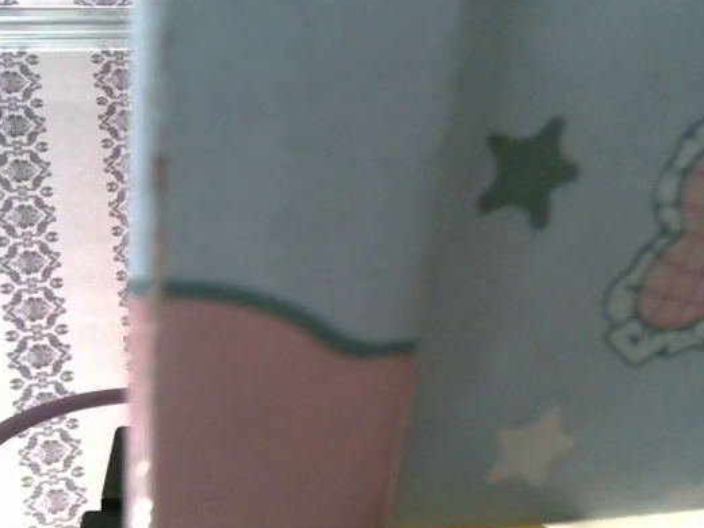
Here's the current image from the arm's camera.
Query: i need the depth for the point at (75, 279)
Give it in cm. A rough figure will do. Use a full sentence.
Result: The z-distance from the camera to the point at (75, 279) is 70 cm.
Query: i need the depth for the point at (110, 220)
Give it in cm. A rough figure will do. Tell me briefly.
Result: The scene depth at the point at (110, 220) is 72 cm.
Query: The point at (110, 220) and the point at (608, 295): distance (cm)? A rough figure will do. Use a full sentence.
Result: A straight line from the point at (110, 220) to the point at (608, 295) would be 75 cm long.
